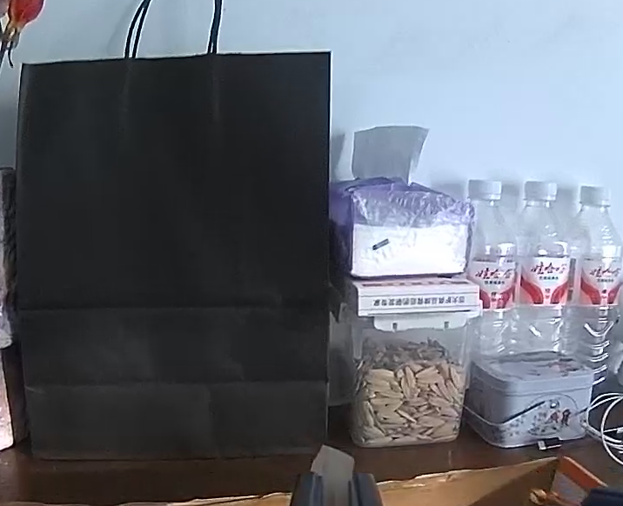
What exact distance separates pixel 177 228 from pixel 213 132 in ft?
0.260

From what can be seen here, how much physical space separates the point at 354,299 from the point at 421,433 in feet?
0.472

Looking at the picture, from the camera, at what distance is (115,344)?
0.501 meters

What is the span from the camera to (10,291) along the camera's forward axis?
0.499m

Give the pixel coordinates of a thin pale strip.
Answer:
[335, 476]

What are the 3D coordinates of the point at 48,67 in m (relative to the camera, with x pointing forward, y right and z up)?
(0.478, -0.210, 0.153)

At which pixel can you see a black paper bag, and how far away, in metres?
[175, 255], 0.500 metres

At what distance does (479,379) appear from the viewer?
0.556 meters

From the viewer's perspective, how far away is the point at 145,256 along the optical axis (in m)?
0.498

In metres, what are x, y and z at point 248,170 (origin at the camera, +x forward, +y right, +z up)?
(0.497, -0.048, 0.064)

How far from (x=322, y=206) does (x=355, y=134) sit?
13.5 cm

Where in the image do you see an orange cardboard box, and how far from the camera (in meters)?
(452,497), 0.341 meters

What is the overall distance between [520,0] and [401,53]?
14.5 centimetres

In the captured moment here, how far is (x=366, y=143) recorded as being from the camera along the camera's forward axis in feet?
1.903

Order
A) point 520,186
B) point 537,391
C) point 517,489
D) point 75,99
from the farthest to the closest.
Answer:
point 520,186 > point 537,391 > point 75,99 > point 517,489

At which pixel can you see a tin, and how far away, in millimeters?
(528, 399), 525 millimeters

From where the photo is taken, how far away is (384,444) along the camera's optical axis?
0.533 meters

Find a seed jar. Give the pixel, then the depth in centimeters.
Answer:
(411, 377), 52.4 centimeters

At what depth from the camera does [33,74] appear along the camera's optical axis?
47.5cm

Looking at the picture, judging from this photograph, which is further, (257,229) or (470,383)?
(470,383)

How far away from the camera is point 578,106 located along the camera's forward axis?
0.637 meters

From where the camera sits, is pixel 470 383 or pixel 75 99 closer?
pixel 75 99
